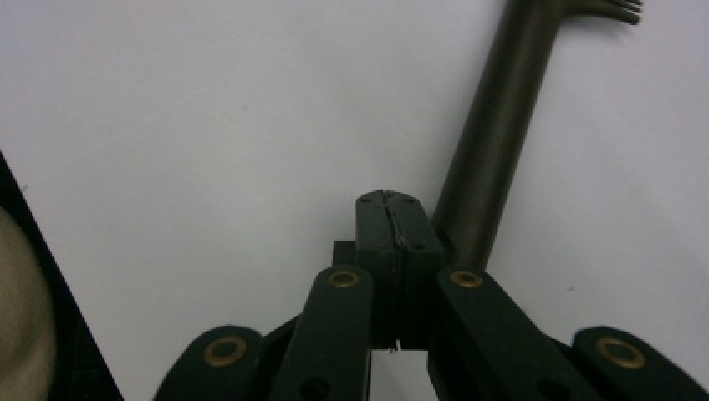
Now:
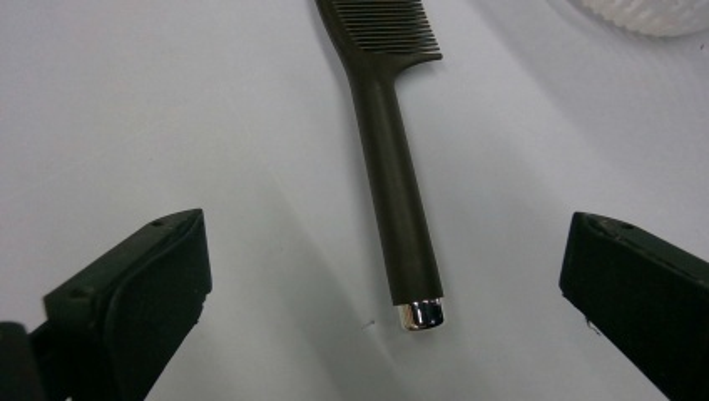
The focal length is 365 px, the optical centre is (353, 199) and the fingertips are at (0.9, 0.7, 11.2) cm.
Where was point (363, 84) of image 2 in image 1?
[524, 2]
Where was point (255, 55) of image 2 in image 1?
out of view
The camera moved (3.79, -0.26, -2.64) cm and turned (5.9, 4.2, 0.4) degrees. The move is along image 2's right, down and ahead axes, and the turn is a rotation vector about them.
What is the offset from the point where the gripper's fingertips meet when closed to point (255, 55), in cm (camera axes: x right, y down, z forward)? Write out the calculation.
In image 1: out of view, so can't triangulate
Estimated depth ≈ 16.8 cm
Right of the camera = (x − centre x) × depth / focal length = (255 − 353) × 16.8 / 365 = -4.5 cm
Down from the camera = (y − centre y) × depth / focal length = (55 − 199) × 16.8 / 365 = -6.6 cm
From the fingertips = (right, down, depth) − fingertips = (-4.5, -6.6, 16.8) − (0.9, 0.7, 11.2) = (-5.4, -7.3, 5.6) cm
Between the fingers? no
